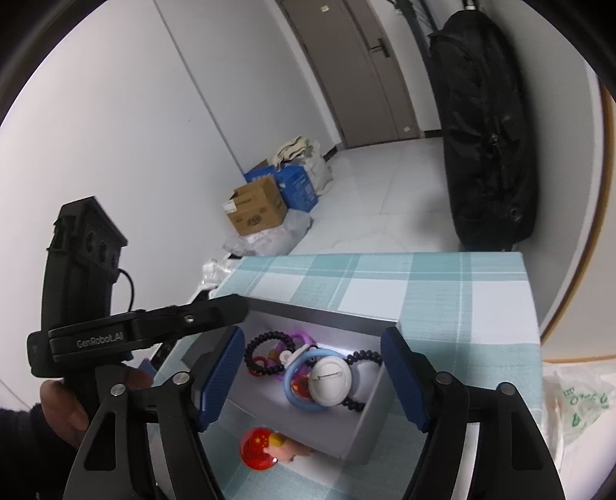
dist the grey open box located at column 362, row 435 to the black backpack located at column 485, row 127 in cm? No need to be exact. approx. 37 cm
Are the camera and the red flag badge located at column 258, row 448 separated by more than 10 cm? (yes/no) yes
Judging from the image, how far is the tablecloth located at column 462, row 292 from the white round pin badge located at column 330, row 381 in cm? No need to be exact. approx. 15 cm
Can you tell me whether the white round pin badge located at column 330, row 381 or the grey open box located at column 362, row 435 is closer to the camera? the grey open box
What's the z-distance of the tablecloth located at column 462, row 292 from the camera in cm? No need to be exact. approx. 20 cm
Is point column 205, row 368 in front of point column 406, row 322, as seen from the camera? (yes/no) yes
